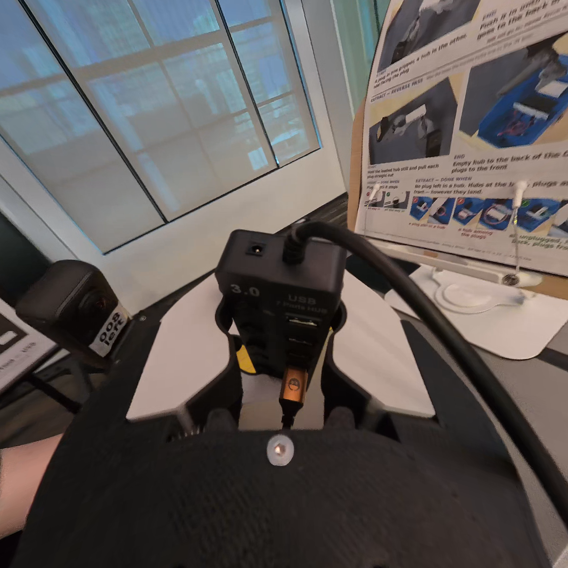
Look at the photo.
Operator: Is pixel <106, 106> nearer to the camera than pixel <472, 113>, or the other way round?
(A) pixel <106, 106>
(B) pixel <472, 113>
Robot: B
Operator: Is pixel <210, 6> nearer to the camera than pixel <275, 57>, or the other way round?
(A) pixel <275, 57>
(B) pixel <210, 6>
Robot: B
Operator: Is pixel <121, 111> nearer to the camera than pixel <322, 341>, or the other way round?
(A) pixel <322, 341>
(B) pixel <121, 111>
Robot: A
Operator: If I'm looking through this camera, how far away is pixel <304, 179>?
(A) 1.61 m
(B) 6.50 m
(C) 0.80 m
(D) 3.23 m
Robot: D
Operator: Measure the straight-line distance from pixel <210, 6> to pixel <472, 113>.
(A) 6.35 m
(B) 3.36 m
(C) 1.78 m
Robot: B
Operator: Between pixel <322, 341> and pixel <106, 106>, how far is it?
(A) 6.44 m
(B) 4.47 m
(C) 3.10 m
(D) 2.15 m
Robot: C
